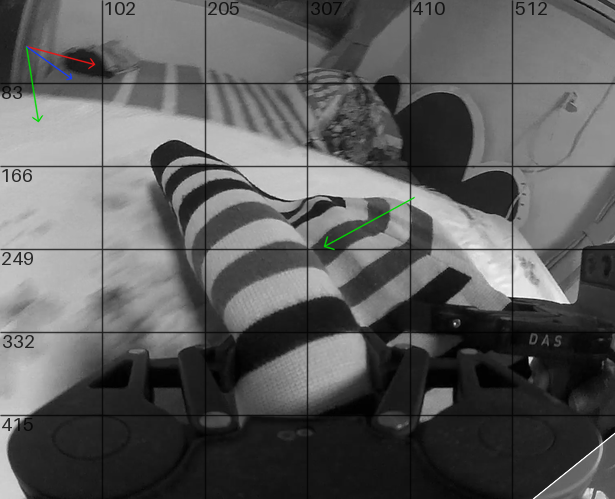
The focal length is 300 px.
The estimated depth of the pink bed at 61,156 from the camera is 23.5cm.
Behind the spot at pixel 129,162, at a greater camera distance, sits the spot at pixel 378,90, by 158.2cm.
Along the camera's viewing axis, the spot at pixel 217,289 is 14.3cm out.
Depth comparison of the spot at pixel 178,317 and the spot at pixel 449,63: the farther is the spot at pixel 449,63.
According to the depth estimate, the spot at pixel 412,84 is 169.7cm from the camera.
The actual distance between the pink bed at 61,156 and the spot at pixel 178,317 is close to 23.3cm.
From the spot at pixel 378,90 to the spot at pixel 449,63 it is 55.1cm.
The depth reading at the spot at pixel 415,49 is 168.8cm.
